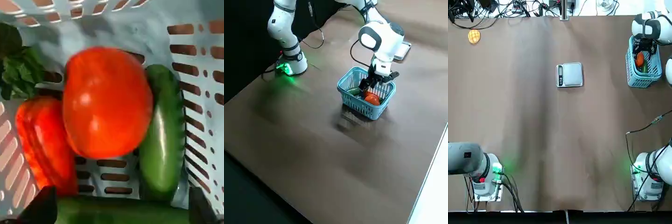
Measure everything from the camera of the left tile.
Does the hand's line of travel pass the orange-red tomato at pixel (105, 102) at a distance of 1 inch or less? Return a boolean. False
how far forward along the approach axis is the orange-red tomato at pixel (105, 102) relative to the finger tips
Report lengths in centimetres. 1.7 centimetres or so.
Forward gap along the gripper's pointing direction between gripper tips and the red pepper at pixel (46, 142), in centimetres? Still 4.3 centimetres.
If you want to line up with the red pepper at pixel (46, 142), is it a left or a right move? My answer: left.
